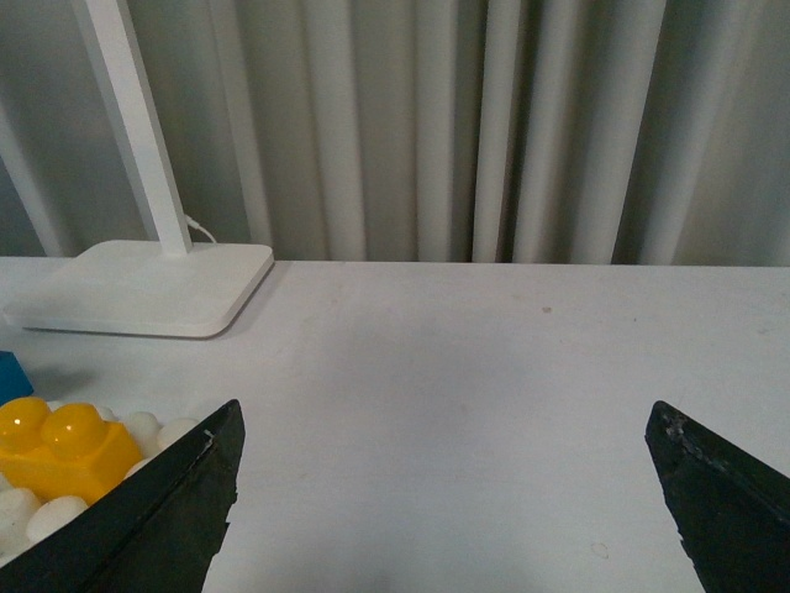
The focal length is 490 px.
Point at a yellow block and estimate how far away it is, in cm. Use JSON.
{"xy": [64, 451], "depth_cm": 23.1}
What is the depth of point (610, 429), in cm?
33.3
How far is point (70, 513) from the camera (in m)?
0.23
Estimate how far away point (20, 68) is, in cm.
51.4
